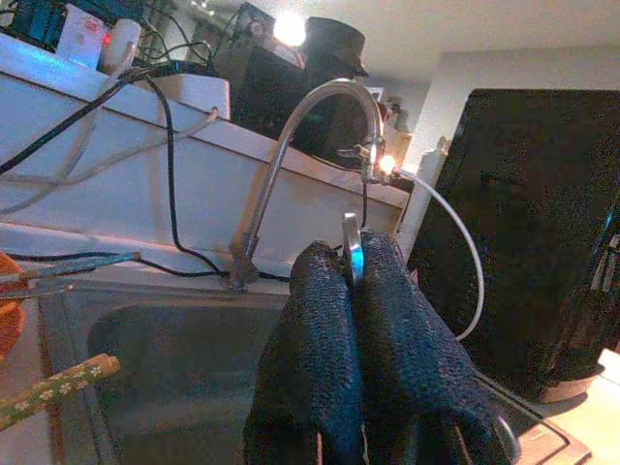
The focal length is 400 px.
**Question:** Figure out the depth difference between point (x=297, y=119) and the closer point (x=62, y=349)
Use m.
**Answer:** approx. 0.191m

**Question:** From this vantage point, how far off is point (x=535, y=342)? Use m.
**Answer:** approx. 0.514m

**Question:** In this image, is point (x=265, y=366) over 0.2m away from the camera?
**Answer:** no

